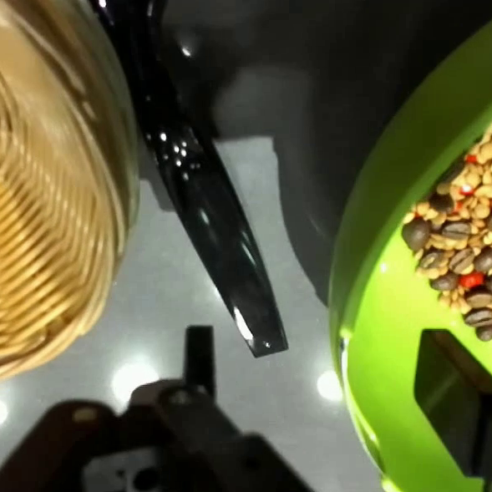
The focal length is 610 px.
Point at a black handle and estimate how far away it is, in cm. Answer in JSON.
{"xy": [218, 233], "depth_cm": 23.1}
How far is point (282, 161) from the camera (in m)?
0.225
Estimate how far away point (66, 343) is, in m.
0.195
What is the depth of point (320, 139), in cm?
22.0
